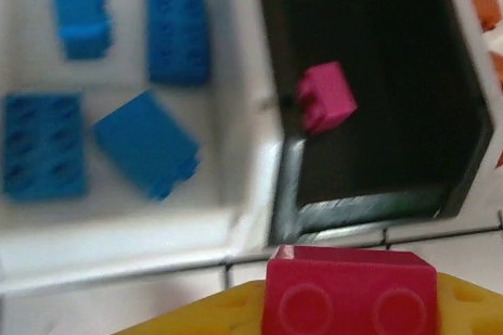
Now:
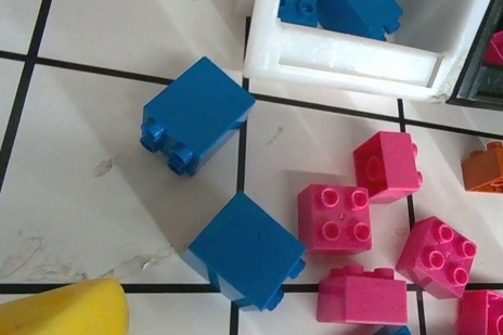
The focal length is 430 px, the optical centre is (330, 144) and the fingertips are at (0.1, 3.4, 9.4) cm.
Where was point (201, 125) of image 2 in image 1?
out of view
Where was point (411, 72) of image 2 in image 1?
[203, 237]
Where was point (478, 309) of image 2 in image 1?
out of view
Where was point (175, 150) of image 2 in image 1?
out of view
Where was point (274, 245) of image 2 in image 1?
out of view
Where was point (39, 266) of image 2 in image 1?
out of view
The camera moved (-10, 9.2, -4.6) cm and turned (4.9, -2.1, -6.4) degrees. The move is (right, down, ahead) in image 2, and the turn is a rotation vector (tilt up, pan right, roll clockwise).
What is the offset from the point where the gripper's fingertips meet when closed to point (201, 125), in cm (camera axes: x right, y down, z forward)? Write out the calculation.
Match in image 1: out of view, so can't triangulate
Depth ≈ 18.4 cm
Right of the camera = (x - centre x) · depth / focal length = (201 - 330) · 18.4 / 430 = -5.5 cm
Down from the camera = (y - centre y) · depth / focal length = (125 - 144) · 18.4 / 430 = -0.8 cm
Offset = (right, down, depth) - fingertips = (-5.5, -0.8, 18.4) - (0.1, 3.4, 9.4) = (-5.6, -4.2, 9.0) cm
Would the fingertips close on that exact spot? no
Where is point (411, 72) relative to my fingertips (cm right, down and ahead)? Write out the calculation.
Match in image 1: (203, 237)
Lens distortion: small
With the camera's turn undone = (203, 237) rotated by (-4.9, 2.1, 6.4) degrees = (206, 261)
Disparity in x = 206 - 411 = -205 px
Pixels from centre = 206 - 330 = -124 px
Depth = (focal length · move right - pixels from centre · move ahead) / disparity = (430 · (-10) - (-124) · (-4.6)) / (-205) = (-4300 - 570.4) / (-205) = -4870.4 / (-205) = 23.8 cm
Right of the camera = (x - centre x) · depth / focal length = (411 - 330) · 23.8 / 430 = 4.5 cm
Down from the camera = (y - centre y) · depth / focal length = (72 - 144) · 23.8 / 430 = -4.0 cm
Offset = (right, down, depth) - fingertips = (4.5, -4.0, 23.8) - (0.1, 3.4, 9.4) = (4.4, -7.4, 14.4) cm
Would the fingertips close on that exact spot? no
